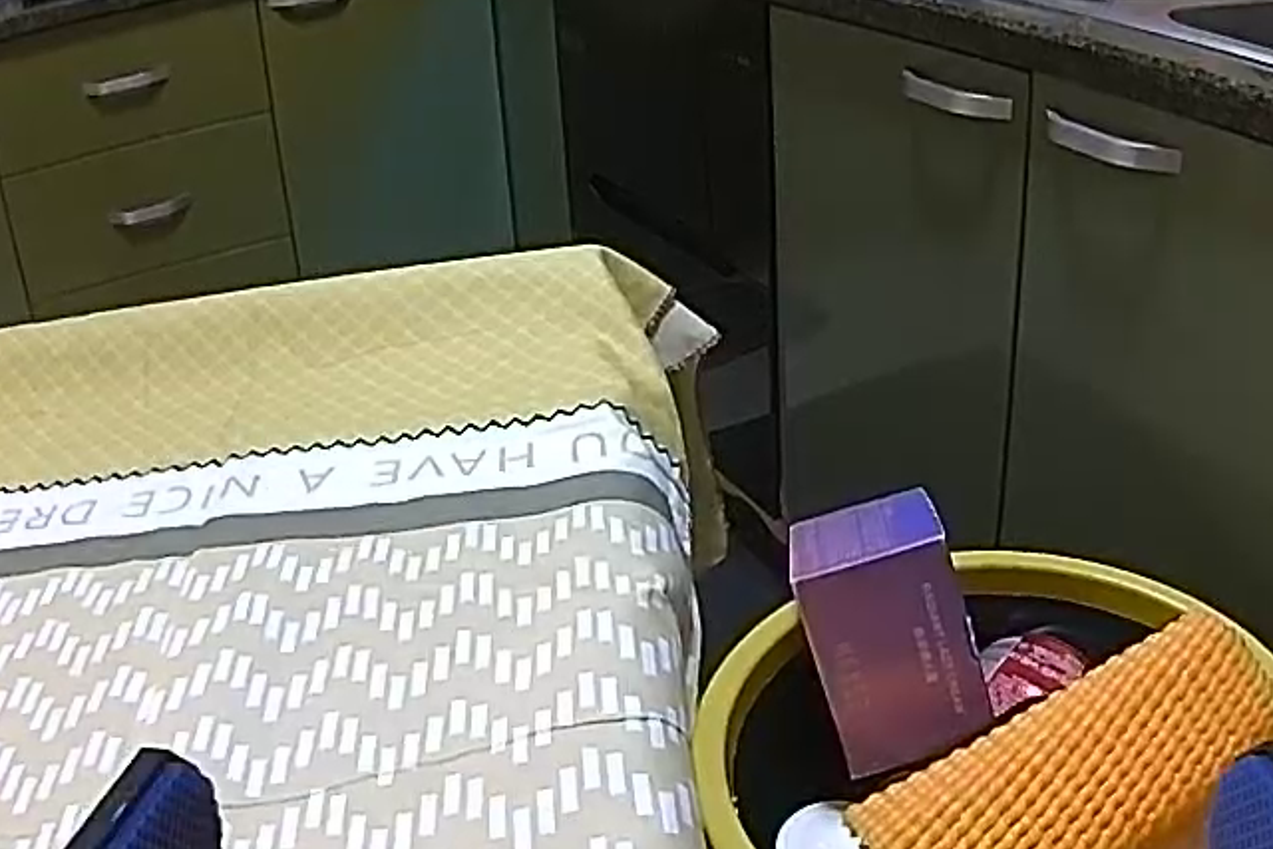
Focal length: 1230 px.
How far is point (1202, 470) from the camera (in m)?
0.88
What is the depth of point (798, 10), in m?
1.19
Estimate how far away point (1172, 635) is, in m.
0.38
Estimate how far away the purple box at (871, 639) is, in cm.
41.0
